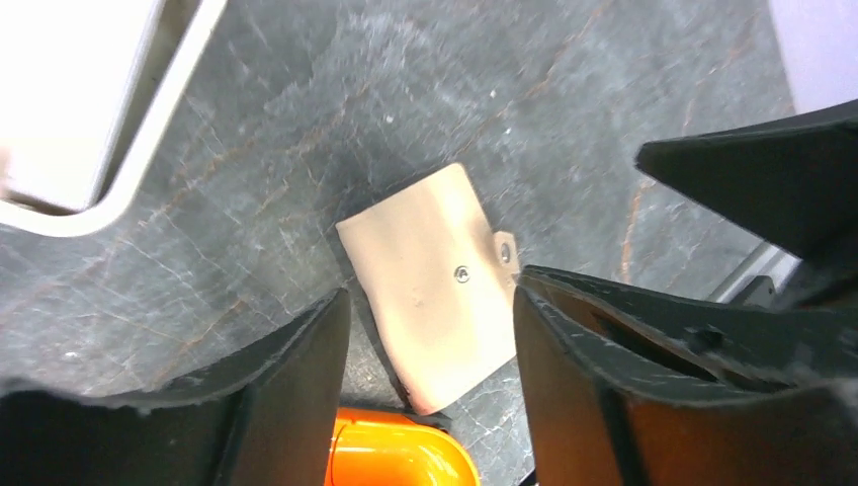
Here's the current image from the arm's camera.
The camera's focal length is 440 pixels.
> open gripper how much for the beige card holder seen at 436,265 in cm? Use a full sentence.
A gripper closing on the beige card holder seen at 436,265 needs an opening of about 7.9 cm.
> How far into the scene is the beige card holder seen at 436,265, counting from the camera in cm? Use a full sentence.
Seen from the camera, the beige card holder seen at 436,265 lies at a depth of 21.4 cm.
